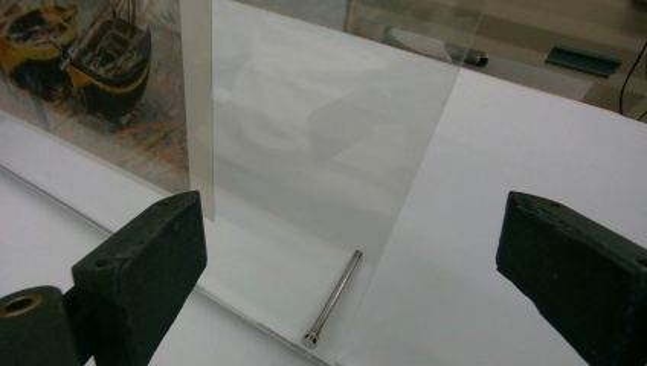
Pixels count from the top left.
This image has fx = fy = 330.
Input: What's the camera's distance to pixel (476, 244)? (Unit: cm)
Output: Pixel (476, 244) sits about 22 cm away.
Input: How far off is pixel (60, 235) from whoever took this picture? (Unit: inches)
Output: Around 7 in.
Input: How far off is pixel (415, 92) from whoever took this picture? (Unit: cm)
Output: I'd say 37 cm.
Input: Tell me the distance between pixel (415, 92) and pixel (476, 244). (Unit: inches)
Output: Roughly 8 in in a straight line.
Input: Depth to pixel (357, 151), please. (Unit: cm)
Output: That's 28 cm.
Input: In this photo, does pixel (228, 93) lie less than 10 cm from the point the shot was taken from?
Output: no
